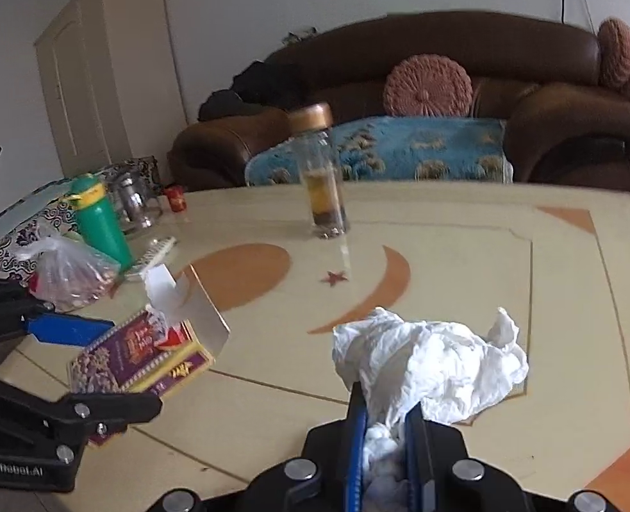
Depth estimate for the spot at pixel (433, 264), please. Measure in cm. 49.1 centimetres
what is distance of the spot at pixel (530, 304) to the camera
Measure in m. 0.378 metres
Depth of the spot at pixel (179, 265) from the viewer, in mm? 663 millimetres
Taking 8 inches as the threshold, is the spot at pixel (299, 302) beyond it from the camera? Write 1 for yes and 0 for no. 1
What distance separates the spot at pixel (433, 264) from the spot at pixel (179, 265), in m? 0.426 metres
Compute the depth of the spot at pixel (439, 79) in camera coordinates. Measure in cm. 140.8 centimetres
